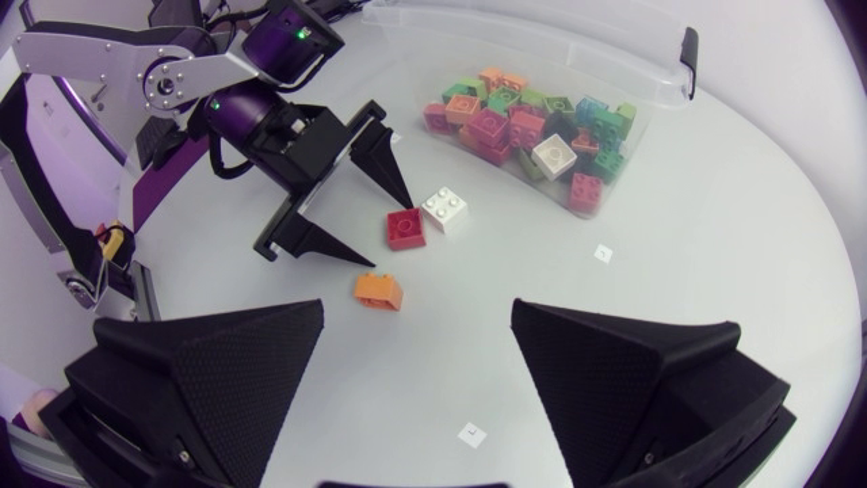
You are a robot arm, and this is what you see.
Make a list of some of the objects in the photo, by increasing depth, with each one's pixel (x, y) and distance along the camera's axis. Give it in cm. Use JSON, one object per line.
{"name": "teal toy brick", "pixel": [626, 110], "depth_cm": 15.0}
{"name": "teal toy brick", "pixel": [607, 128], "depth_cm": 17.3}
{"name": "clear plastic bin", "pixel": [558, 96], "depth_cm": 18.4}
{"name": "teal toy brick", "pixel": [562, 105], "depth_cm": 18.6}
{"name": "small white paper square", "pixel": [470, 434], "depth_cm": 19.7}
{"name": "teal toy brick", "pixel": [606, 166], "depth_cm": 19.9}
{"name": "green toy brick", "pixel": [531, 96], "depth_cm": 20.4}
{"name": "teal toy brick", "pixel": [503, 98], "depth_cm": 22.8}
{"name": "white toy brick", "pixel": [553, 156], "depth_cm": 23.9}
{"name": "green toy brick", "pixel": [476, 87], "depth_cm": 23.9}
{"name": "red toy brick", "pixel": [526, 130], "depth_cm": 24.0}
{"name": "red toy brick", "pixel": [585, 193], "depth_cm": 24.0}
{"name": "orange toy brick", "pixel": [384, 292], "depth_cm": 24.2}
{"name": "red toy brick", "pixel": [488, 126], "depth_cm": 27.6}
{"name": "green toy brick", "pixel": [527, 164], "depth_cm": 27.8}
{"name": "white toy brick", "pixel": [445, 209], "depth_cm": 28.4}
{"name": "red toy brick", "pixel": [404, 227], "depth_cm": 29.4}
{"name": "red toy brick", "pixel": [434, 114], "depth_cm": 32.7}

